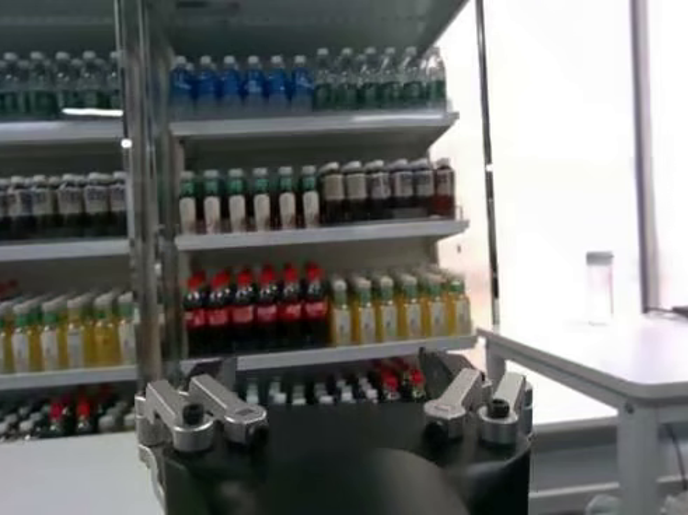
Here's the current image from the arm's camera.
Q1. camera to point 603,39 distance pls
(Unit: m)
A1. 2.09 m

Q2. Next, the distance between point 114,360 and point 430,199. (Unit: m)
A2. 1.05 m

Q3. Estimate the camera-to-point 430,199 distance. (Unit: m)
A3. 1.45 m

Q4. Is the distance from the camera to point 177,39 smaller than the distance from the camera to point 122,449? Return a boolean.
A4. false

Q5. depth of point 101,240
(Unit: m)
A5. 1.29 m

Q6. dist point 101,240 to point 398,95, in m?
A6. 0.99 m

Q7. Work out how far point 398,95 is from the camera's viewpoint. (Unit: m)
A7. 1.46 m

